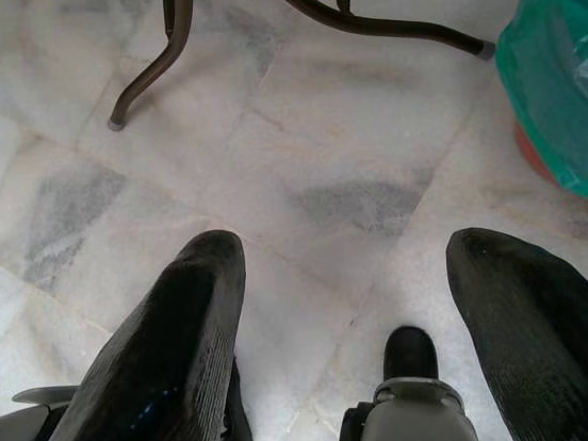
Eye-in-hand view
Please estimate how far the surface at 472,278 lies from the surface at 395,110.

614 millimetres

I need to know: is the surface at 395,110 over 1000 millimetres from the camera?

No

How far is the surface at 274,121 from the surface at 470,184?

320 millimetres

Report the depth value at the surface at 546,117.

399 millimetres

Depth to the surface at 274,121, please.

709 millimetres

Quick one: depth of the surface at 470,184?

620 millimetres

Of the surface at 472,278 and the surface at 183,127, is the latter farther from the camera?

Yes

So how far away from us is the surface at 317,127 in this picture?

689 millimetres

